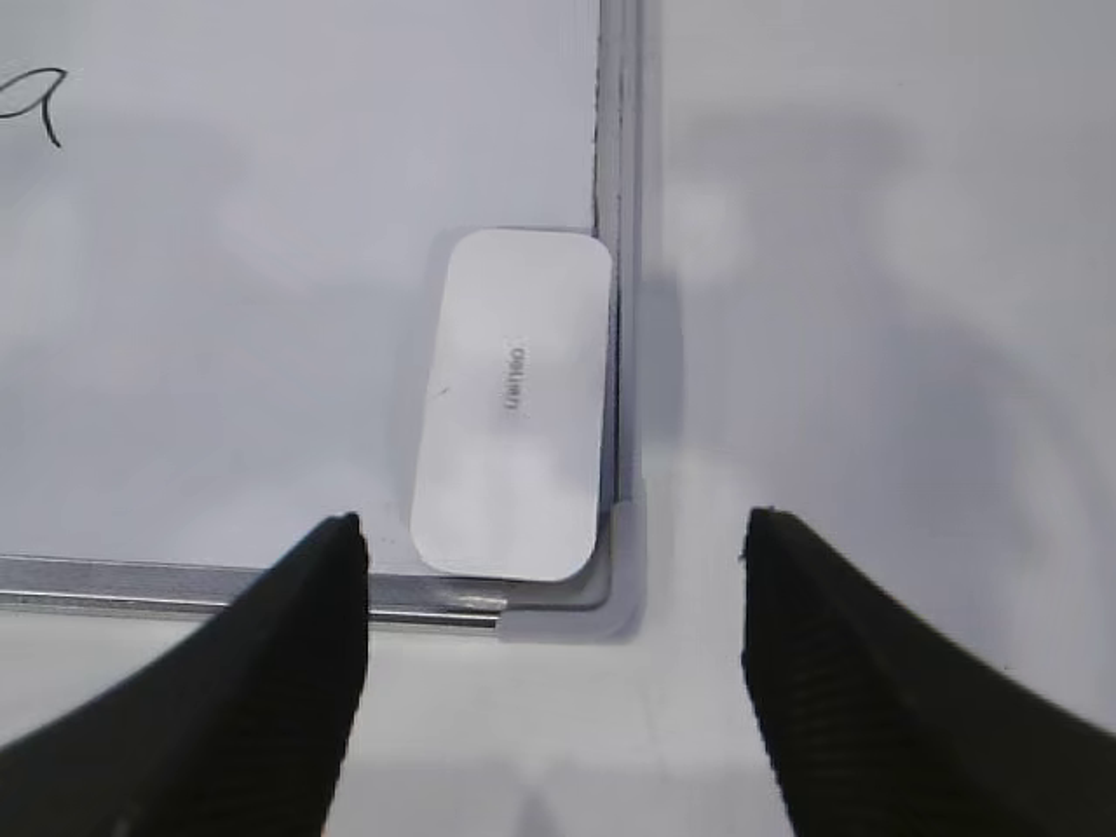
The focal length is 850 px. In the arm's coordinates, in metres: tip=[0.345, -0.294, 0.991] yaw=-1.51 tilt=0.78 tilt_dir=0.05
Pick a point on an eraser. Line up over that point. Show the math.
Eraser: at (510, 401)
Spot straight below the gripper: (539, 647)
Error right in the picture ≈ -0.010 m
Error up in the picture ≈ 0.078 m
Picture right, in the arm's axes = (cos(yaw), sin(yaw)) = (cos(-1.51), sin(-1.51)) = (0.061, -0.998)
Picture up, in the arm's axes = (-sin(yaw), cos(yaw)) = (0.998, 0.061)
Move = error right × picture right + error up × picture up = -0.010 × (0.061, -0.998) + 0.078 × (0.998, 0.061) = (0.077, 0.015) m
New position = tip + move = (0.345, -0.294) + (0.077, 0.015) = (0.422, -0.279) m
Length of the move = √(0.077² + 0.015²) = 0.078 m
Lined up before moving (within 0.02 m)? 0.078 ≥ 0.02, so no
